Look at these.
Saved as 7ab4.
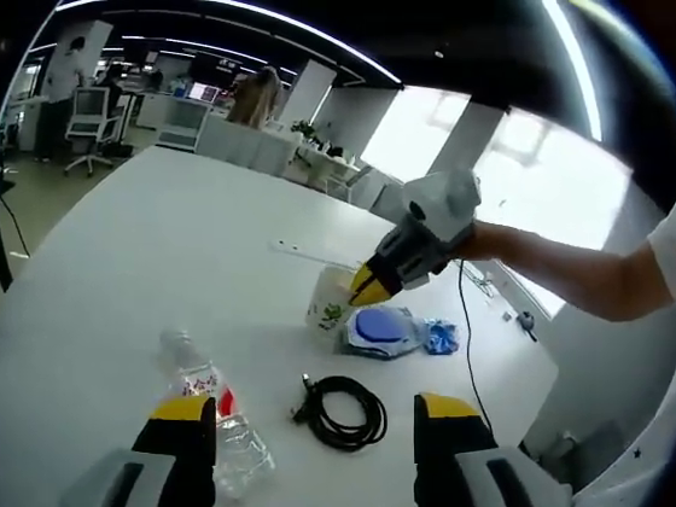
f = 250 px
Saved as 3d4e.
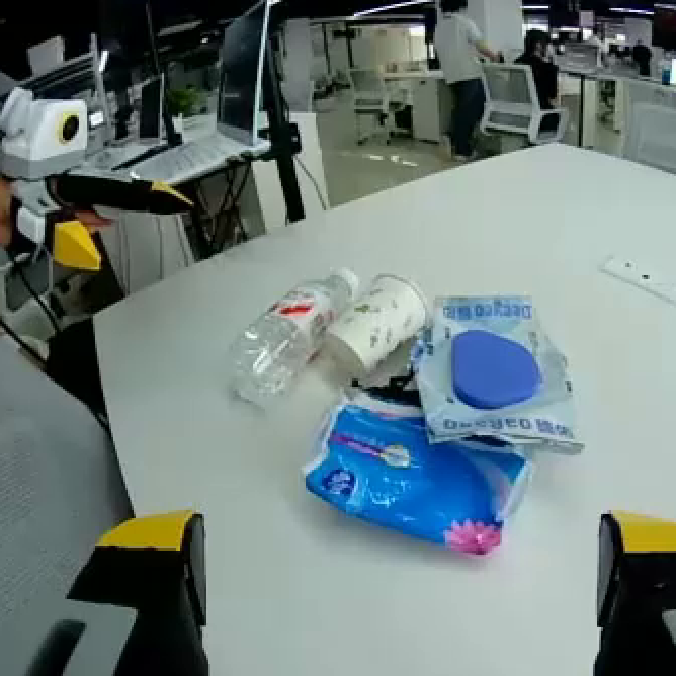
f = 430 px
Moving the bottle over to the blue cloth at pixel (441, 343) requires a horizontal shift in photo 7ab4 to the right.
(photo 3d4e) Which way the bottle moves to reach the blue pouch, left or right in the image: right.
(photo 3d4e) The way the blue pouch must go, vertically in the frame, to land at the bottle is up.
